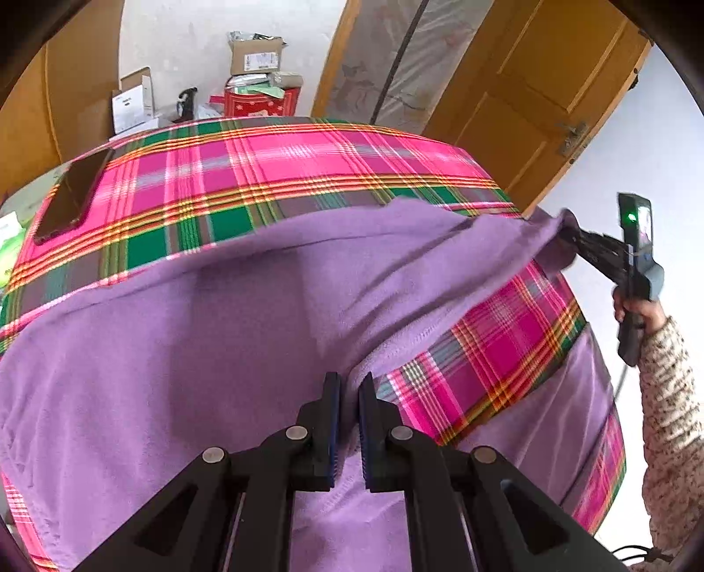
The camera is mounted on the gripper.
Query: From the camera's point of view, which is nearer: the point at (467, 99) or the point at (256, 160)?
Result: The point at (256, 160).
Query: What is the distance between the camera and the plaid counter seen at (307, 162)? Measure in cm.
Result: 27.9 centimetres.
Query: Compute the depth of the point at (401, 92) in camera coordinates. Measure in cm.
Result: 125.8 centimetres.
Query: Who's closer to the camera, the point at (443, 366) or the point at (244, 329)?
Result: The point at (244, 329).
